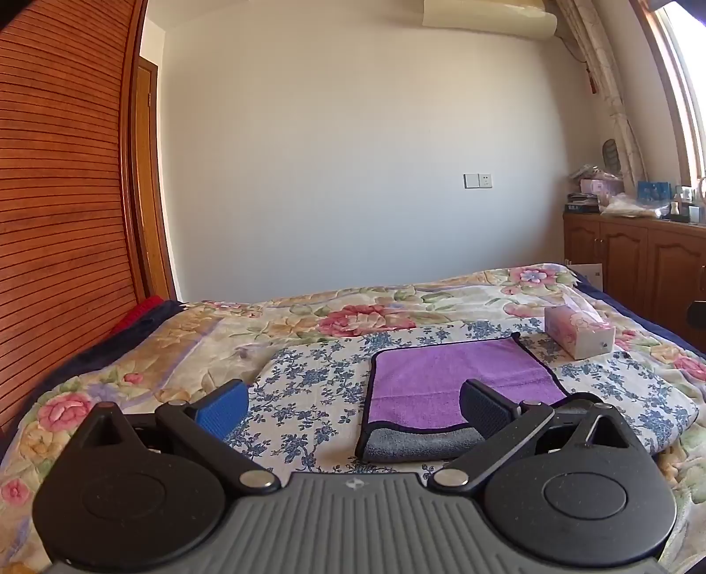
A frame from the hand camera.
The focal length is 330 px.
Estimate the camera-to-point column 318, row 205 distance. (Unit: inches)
Depth: 69.3 inches.
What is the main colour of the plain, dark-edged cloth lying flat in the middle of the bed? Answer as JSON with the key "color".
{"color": "purple"}
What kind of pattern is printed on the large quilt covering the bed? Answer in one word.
Floral
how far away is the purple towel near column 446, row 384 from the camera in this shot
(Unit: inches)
That's 18.0 inches.
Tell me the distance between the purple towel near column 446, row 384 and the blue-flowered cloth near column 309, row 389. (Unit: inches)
Just about 8.3 inches.
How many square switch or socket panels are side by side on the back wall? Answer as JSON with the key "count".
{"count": 2}
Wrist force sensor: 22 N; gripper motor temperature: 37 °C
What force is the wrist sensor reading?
22 N
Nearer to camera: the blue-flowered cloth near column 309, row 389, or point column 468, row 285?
Looks like the blue-flowered cloth near column 309, row 389.
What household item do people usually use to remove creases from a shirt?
A clothes iron
